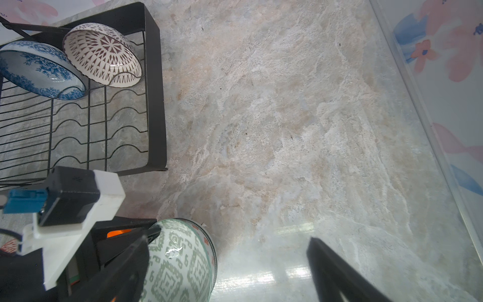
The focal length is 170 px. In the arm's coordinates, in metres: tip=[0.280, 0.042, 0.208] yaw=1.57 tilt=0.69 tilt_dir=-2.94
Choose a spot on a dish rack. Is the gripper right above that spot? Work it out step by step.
Dish rack: at (98, 131)
Where the gripper would land: (246, 208)
Gap right in the picture: about -0.304 m
Gap up in the picture: about 0.142 m
Picture right, in the arm's axes = (cos(yaw), sin(yaw)) = (cos(1.57), sin(1.57)) = (0.001, 1.000)
Picture up, in the arm's axes = (-sin(yaw), cos(yaw)) = (-1.000, 0.001)
Move = gap right * picture right + gap up * picture up = -0.304 * (0.001, 1.000) + 0.142 * (-1.000, 0.001) = (-0.142, -0.304) m
Goal = tip + move = (0.280, 0.042) + (-0.142, -0.304) = (0.138, -0.262) m
Length of the move = sqrt((-0.142)^2 + (-0.304)^2) = 0.336 m
Lined up (within 0.02 m)? 0.336 >= 0.02, so no
